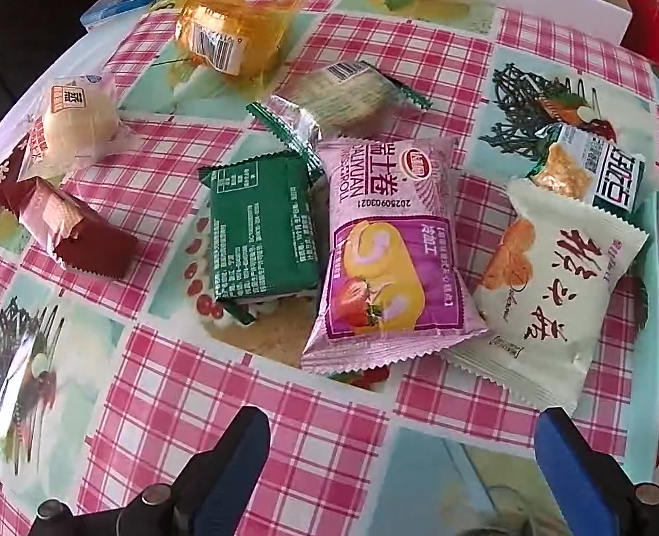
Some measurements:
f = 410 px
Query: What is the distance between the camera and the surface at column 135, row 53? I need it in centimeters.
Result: 28.3 centimeters.
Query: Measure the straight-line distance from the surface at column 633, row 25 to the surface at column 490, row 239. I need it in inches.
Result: 15.1 inches.
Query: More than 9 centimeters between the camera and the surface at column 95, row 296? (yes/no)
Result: Yes.
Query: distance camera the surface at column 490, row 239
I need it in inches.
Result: 6.9 inches.
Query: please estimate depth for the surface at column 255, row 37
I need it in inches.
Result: 8.2 inches.
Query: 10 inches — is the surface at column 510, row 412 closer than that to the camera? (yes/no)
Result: Yes.
